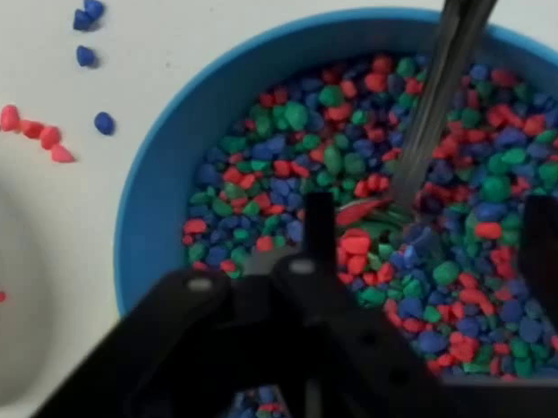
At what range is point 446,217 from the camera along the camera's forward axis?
0.207 m

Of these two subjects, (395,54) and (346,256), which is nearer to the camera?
(395,54)

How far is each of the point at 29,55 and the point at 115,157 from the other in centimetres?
5.8

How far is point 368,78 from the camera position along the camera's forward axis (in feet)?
0.636

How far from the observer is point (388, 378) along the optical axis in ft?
0.290

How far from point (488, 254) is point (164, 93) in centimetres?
14.3

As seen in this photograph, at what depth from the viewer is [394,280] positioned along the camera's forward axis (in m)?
0.219

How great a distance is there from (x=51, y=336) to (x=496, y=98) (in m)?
0.247

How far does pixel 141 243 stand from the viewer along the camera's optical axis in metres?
0.219

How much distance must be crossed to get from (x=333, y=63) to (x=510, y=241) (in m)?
0.076

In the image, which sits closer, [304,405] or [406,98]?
[304,405]

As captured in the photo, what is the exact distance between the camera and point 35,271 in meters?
0.322

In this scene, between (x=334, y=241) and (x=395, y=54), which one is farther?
(x=395, y=54)

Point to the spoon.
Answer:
(459, 20)

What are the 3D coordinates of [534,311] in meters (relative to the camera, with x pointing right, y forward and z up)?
(0.080, 0.204, -0.032)

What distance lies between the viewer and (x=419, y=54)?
0.607ft

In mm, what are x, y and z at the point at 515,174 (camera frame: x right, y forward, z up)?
(69, 189, 10)

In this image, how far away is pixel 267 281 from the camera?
0.420 ft
